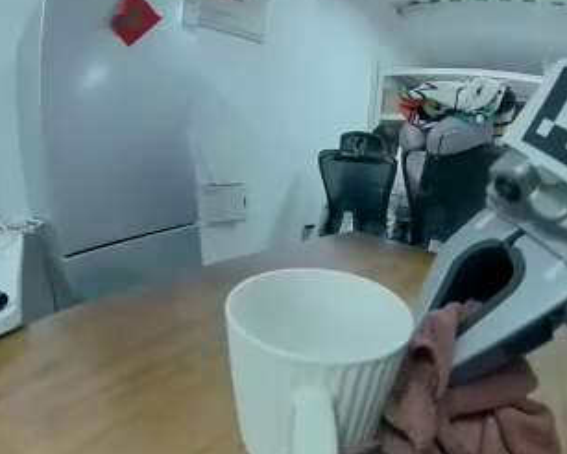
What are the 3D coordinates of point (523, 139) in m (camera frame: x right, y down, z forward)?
(0.128, -0.057, 0.129)

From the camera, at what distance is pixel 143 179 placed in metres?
0.895

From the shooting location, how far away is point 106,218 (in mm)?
816

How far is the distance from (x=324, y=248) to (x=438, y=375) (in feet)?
1.582

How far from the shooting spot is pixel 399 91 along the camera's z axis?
2.495 metres

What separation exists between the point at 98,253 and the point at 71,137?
35.3cm

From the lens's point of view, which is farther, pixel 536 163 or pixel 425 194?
pixel 425 194

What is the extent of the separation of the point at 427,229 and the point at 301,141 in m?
1.098

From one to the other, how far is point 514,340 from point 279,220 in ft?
5.841

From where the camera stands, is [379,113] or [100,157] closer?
[100,157]

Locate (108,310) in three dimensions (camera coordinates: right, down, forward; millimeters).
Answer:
(-217, 91, 302)

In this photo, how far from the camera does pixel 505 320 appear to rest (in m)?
0.113

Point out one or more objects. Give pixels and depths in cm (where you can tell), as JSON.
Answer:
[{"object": "white fridge", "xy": [117, 115], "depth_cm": 80.3}, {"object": "mug", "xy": [316, 358]}, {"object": "cloth", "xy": [482, 423]}]

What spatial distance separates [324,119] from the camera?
2.032 metres

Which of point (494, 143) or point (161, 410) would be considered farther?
point (494, 143)

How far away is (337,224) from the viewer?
1.820 m

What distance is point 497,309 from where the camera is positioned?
0.395 ft

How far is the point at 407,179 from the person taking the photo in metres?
1.144
